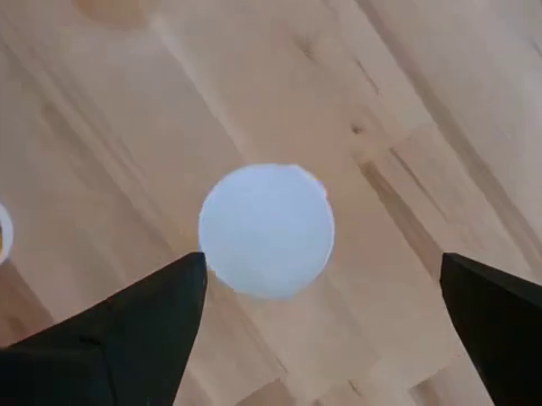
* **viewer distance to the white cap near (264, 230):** 4.7 inches
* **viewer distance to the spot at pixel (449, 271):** 3.9 inches
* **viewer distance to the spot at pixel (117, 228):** 7.7 inches
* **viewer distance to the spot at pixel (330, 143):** 7.1 inches
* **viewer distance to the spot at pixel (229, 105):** 7.2 inches
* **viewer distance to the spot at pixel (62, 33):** 7.4 inches
